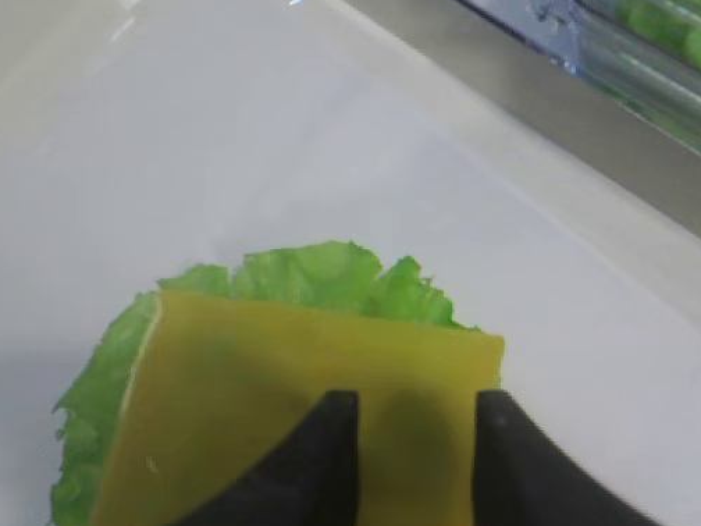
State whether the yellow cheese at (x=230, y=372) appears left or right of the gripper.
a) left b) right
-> a
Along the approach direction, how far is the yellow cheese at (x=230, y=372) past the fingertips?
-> 0.3 in
